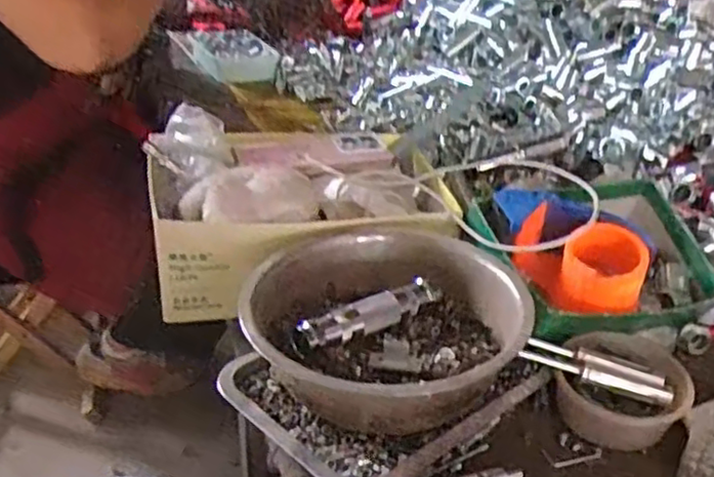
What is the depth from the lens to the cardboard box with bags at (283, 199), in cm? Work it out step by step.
Edges: (149, 209), (459, 209)
Physical span across the line of sight: about 31.7 cm
Span in pixels = 459 - 149 = 310 px
Focal length: about 690 px
Distance from the camera = focal length * physical span / span in pixels = 690 * 31.7 / 310 = 70.6 cm
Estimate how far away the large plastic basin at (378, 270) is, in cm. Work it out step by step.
Edges: (237, 318), (535, 318)
Physical span across the line of sight: about 24.5 cm
Span in pixels = 535 - 237 = 298 px
Distance from the camera = focal length * physical span / span in pixels = 690 * 24.5 / 298 = 56.7 cm
